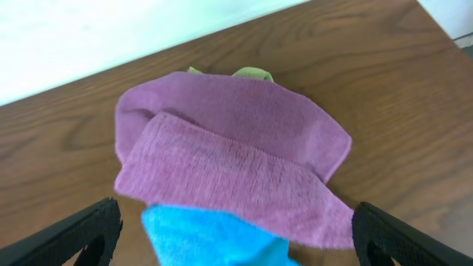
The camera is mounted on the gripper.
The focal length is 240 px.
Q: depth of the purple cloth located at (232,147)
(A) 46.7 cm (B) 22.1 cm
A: B
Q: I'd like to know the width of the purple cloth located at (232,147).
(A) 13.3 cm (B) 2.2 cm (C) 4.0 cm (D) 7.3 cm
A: A
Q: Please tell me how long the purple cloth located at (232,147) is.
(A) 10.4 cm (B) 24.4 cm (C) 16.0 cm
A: B
